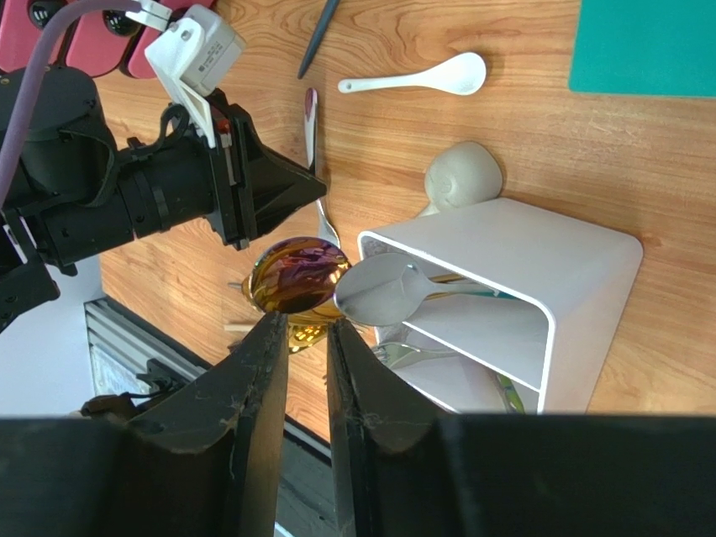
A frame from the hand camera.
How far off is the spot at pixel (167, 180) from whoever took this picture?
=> 33.4cm, roughly.
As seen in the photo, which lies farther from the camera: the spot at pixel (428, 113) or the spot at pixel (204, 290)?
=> The spot at pixel (204, 290), by depth.
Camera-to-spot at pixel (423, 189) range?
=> 39.0cm or so.
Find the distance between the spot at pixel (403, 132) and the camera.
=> About 38.9cm.
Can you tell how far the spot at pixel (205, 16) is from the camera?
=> The depth is 29.8cm.
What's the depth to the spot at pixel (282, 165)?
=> That's 38.8cm.
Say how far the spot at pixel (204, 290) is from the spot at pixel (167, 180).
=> Approximately 29.1cm.
